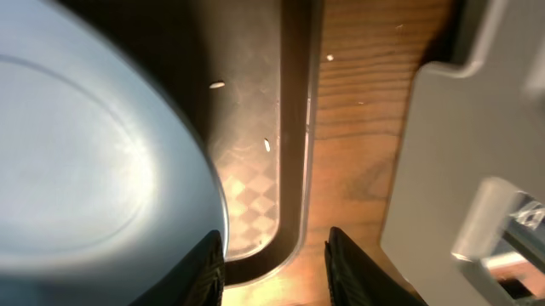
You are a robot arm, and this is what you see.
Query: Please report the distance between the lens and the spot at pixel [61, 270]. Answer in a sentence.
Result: The z-distance from the camera to the spot at pixel [61, 270] is 6.6 in.
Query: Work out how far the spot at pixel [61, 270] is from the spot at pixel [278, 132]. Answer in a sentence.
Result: From the spot at pixel [61, 270] to the spot at pixel [278, 132] it is 6.2 in.
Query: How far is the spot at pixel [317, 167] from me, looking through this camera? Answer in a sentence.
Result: The camera is separated from the spot at pixel [317, 167] by 6.9 in.
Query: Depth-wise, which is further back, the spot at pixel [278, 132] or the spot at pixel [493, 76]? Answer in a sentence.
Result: Of the spot at pixel [278, 132] and the spot at pixel [493, 76], the more distant from the viewpoint is the spot at pixel [278, 132].
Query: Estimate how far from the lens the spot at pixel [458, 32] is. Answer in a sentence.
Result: In this image, the depth of the spot at pixel [458, 32] is roughly 5.7 in.
